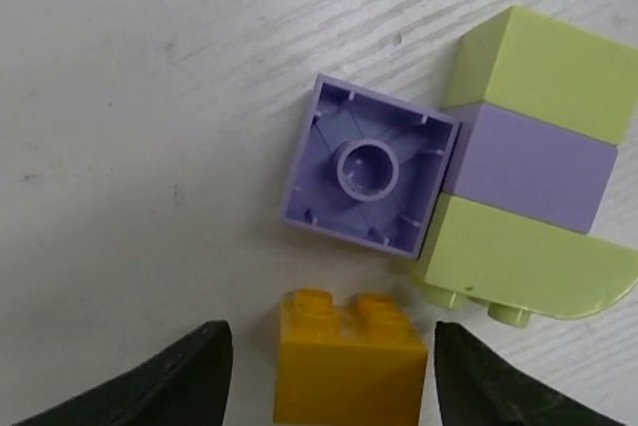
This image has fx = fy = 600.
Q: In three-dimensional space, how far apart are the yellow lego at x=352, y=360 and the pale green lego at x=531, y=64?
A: Roughly 70 millimeters
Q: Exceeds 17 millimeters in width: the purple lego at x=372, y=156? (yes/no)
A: Yes
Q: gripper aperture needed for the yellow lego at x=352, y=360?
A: Roughly 31 millimeters
